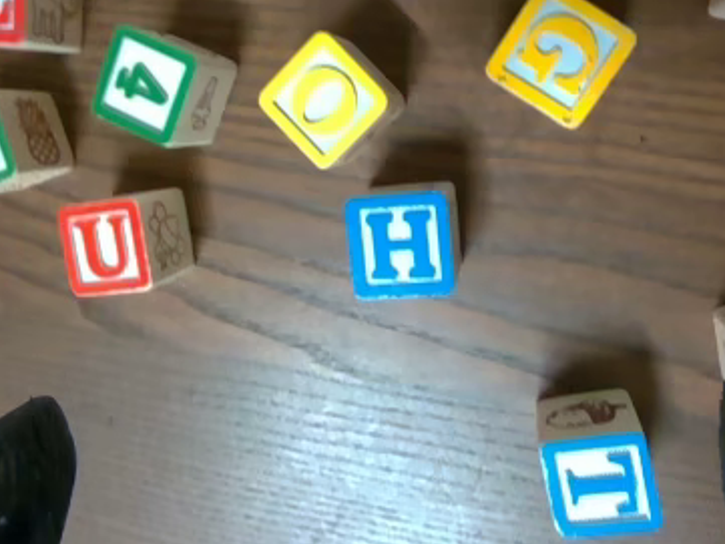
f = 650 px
**Between the claim that the yellow cube at column 330, row 99 is further left than the block at column 567, row 47 and the claim that the block at column 567, row 47 is further left than the yellow cube at column 330, row 99, which is mistaken, the second claim or the first claim?**
the second claim

**If the block at column 567, row 47 and the yellow cube at column 330, row 99 were packed into a tray keeping their left-to-right order from the photo, which end would the yellow cube at column 330, row 99 go in, right or left?**
left

